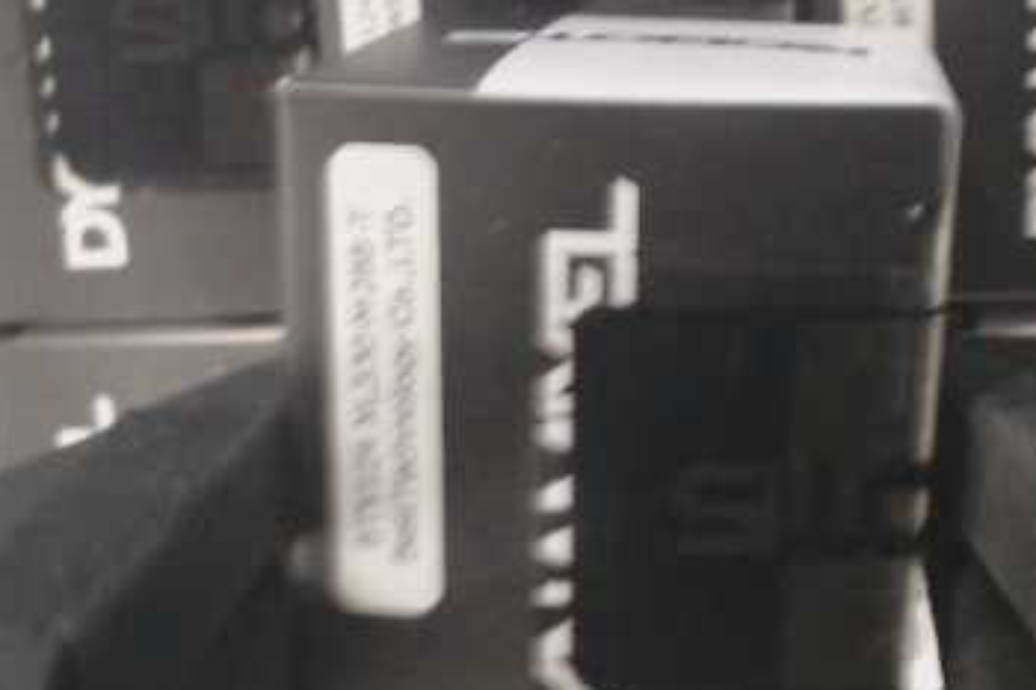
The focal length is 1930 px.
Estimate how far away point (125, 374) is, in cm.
19.2
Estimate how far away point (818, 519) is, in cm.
13.8
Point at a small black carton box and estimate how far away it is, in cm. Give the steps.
Pixel: (614, 268)
Opposite edges: (300, 421), (927, 444)
Size in pixels = √((927 − 300)² + (444 − 421)²) = 627 px
Real size ≈ 4.5 cm
Depth = focal length × real size ÷ size in pixels = 1930 × 4.5 ÷ 627 = 13.9 cm
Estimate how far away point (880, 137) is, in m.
0.131
